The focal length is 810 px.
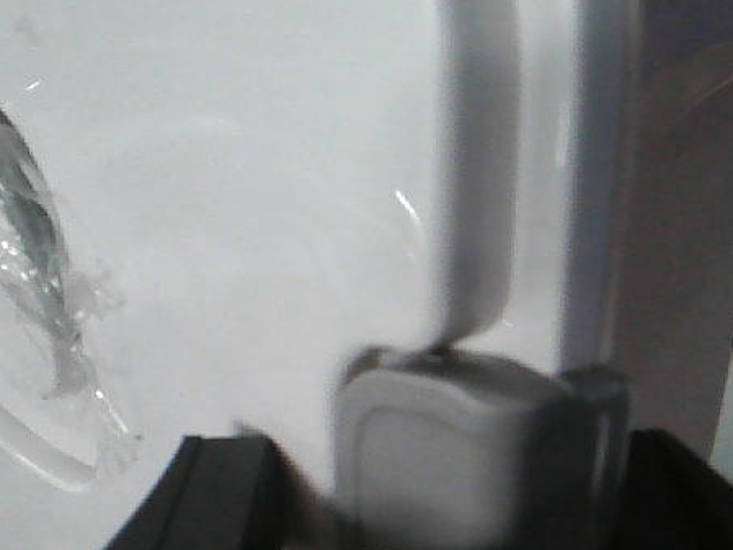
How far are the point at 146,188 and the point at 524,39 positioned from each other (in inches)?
2.46

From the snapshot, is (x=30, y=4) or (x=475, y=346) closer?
(x=475, y=346)

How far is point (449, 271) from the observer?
0.084m

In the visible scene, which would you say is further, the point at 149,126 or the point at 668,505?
the point at 149,126

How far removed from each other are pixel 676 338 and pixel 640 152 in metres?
0.040

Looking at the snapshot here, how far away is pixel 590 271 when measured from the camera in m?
0.082

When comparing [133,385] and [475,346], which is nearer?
[475,346]

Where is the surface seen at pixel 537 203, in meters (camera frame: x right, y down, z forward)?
(0.017, -0.007, 0.081)

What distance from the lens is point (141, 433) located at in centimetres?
13.7

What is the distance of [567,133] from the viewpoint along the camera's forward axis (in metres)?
0.076

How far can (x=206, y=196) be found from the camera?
10.6cm

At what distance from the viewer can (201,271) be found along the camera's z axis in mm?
114

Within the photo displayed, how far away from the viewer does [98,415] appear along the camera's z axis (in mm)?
147

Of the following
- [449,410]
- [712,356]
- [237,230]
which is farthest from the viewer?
[712,356]

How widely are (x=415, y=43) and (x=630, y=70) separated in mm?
20

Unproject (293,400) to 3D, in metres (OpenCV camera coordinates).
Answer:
(-0.009, 0.016, 0.106)

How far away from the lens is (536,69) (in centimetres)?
7.5

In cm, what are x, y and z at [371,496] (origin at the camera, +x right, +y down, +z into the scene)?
(0.1, 2.6, 9.4)

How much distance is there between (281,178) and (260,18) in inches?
0.70

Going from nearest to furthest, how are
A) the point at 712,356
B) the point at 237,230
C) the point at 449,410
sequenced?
the point at 449,410
the point at 237,230
the point at 712,356

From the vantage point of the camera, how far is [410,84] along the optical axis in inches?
3.06

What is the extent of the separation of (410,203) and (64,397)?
96 mm

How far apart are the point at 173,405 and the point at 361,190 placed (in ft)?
0.187
